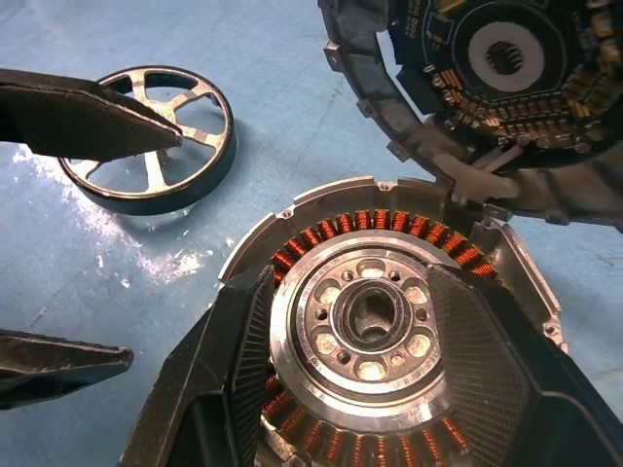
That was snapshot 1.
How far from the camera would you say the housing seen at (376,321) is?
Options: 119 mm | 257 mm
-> 119 mm
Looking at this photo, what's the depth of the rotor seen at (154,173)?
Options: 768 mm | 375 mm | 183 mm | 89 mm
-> 183 mm
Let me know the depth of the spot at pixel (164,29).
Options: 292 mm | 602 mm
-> 292 mm
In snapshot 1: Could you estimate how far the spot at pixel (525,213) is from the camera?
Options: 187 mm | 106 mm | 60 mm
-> 106 mm
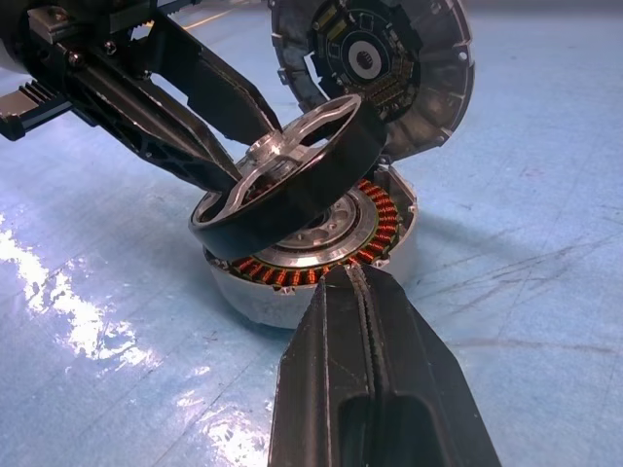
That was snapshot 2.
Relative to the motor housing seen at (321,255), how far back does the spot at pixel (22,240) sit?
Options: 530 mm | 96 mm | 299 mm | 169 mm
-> 96 mm
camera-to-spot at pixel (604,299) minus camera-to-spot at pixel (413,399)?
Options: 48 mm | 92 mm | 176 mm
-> 92 mm
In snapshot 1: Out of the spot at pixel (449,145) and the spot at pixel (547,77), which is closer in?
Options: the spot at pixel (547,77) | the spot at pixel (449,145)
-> the spot at pixel (547,77)
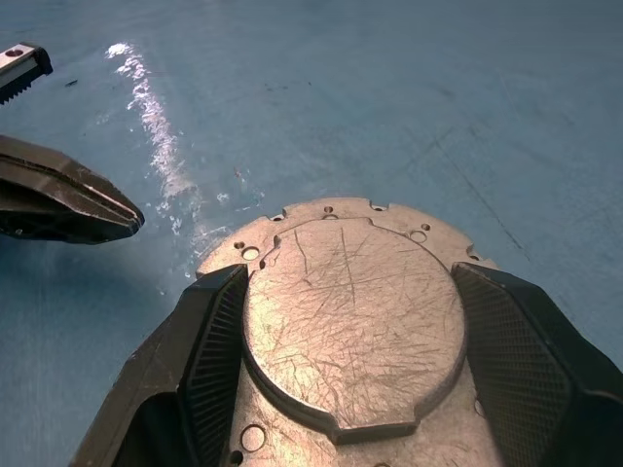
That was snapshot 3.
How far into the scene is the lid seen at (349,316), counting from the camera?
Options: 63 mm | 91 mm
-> 91 mm
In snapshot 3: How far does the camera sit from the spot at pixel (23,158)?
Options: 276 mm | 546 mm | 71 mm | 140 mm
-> 140 mm
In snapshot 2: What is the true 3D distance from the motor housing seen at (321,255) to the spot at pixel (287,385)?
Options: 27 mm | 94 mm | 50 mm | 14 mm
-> 94 mm
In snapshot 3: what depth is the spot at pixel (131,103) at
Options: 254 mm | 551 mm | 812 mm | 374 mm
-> 254 mm
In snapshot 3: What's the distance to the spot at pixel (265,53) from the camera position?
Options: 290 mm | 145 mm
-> 290 mm
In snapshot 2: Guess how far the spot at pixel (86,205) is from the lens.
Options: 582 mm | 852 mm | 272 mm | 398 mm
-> 272 mm
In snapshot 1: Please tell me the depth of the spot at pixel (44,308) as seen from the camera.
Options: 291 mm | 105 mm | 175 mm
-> 175 mm
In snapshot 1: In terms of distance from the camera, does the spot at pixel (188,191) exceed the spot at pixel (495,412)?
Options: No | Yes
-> Yes
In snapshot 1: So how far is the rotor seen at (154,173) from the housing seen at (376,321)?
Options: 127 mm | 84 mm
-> 127 mm
